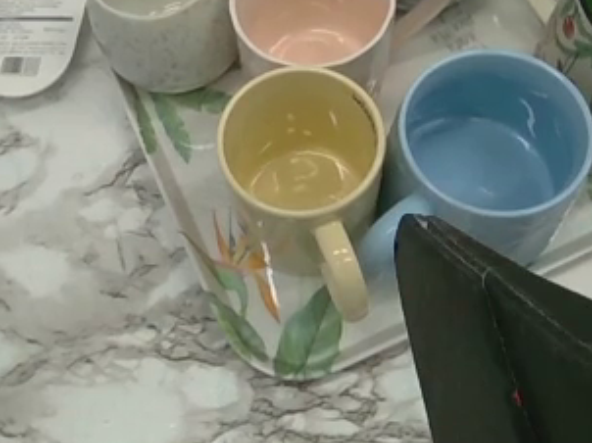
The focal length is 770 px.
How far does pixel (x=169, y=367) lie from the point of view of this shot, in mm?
430 millimeters
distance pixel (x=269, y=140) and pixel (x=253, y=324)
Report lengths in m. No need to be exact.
0.10 meters
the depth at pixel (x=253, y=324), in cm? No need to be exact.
44 centimeters
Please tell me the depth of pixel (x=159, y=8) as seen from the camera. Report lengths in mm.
453 millimeters
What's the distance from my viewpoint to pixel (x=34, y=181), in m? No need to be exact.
0.47 meters
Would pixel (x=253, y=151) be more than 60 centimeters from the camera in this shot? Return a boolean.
false
